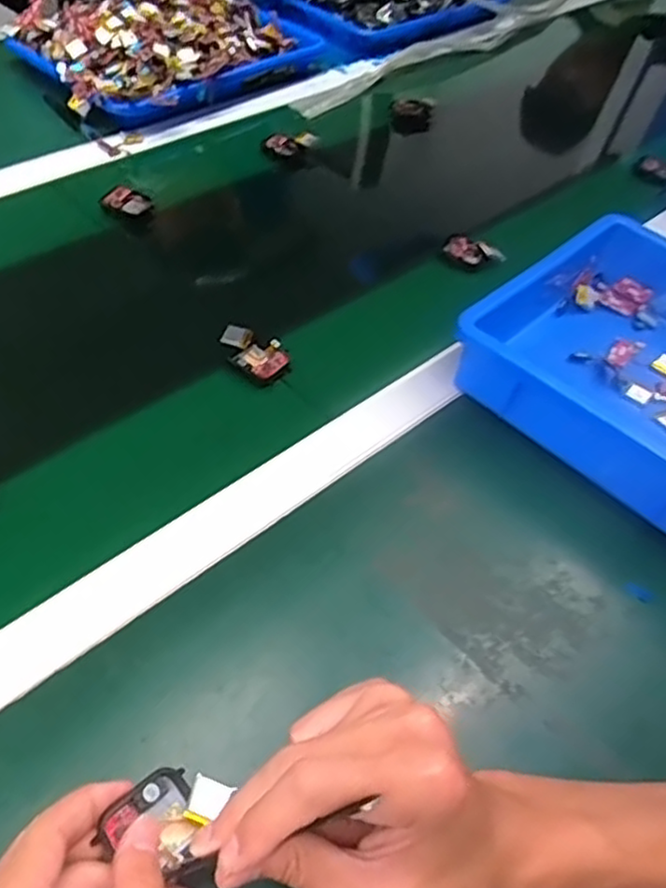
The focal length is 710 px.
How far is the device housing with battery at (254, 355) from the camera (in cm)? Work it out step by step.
Endpoints: (225, 327), (283, 376)
Actual size ≈ 6.0 cm
Size in the image = √((283 − 225)² + (376 − 327)²) = 76 px
Depth = focal length × actual size / size in the image = 710 × 6.0 / 76 = 56.1 cm
